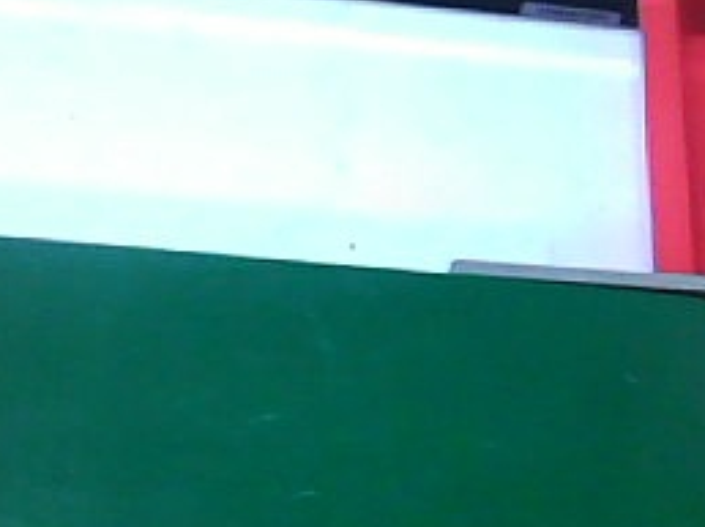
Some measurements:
<question>Is point (181, 293) nearer the camera than point (50, 135) is? Answer yes or no.</question>
<answer>Yes</answer>
<question>Camera distance of point (403, 170)? Report lengths in millimetres.</question>
<answer>470</answer>
<question>Order point (427, 222) and point (703, 481) by distance to the camera: which is closest?</question>
<answer>point (703, 481)</answer>
<question>please estimate depth for point (66, 345)
Report lengths in millimetres.</question>
<answer>341</answer>
